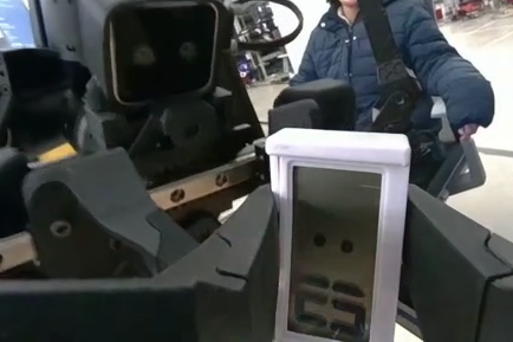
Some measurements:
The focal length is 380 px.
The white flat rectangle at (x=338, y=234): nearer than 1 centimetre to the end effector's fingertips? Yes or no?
no

